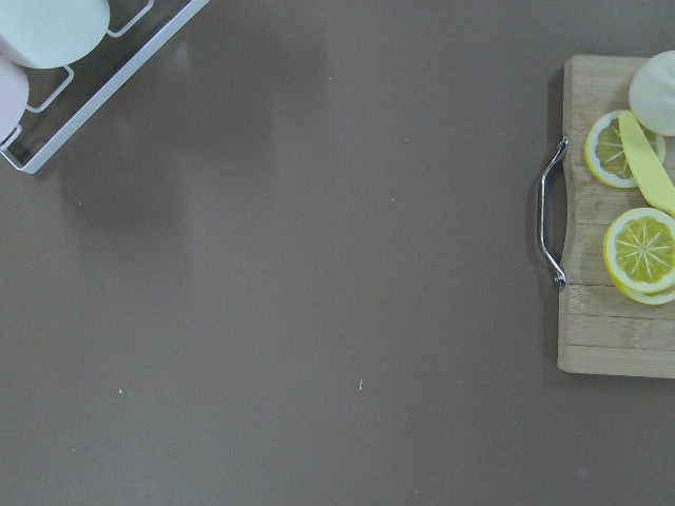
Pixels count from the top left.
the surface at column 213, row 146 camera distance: 15.4 in.
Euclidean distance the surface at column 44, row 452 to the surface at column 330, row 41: 15.6 in.
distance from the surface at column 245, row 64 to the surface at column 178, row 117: 2.7 in.
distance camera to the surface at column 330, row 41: 15.5 in.
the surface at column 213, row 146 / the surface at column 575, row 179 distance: 11.0 in.
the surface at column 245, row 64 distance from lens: 15.5 in.
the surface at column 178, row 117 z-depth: 15.5 in.
